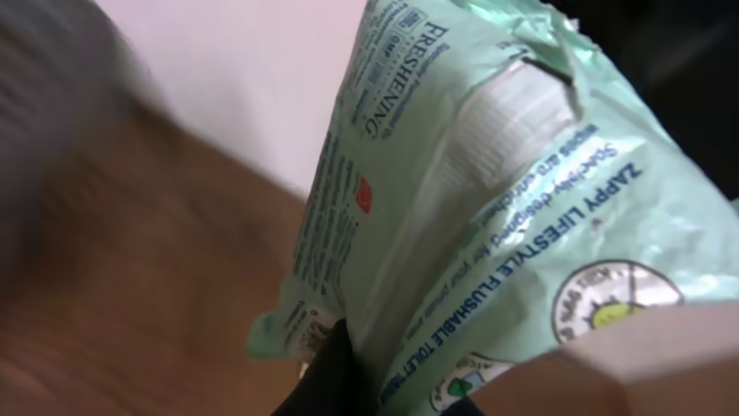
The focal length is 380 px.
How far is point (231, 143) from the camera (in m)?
0.560
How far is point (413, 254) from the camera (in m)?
0.069
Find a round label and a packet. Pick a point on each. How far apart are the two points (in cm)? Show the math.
Round label: pixel (614, 288), depth ≈ 5.3 cm
Packet: pixel (516, 220), depth ≈ 5.7 cm
Difference across the image ≈ 1.6 cm
Depth difference = 5.7 - 5.3 = 0.4 cm
Total distance = √(difference across the image² + depth difference²) = √(1.6² + 0.4²) = 1.6 cm
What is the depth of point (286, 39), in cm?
43.0
